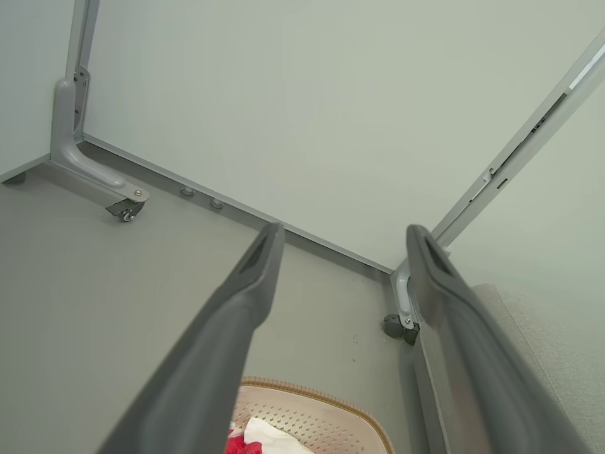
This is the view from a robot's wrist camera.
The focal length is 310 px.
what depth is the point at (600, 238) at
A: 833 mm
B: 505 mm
A: 833 mm
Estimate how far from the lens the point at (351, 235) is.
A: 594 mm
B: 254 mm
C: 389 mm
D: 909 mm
D: 909 mm
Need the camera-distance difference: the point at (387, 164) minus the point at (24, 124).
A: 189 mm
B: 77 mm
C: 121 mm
A: 189 mm
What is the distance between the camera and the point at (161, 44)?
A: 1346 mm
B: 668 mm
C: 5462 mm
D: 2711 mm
B: 668 mm
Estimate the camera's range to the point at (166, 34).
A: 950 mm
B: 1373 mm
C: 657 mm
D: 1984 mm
C: 657 mm
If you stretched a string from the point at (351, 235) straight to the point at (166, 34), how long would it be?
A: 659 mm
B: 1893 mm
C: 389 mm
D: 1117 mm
A: 659 mm
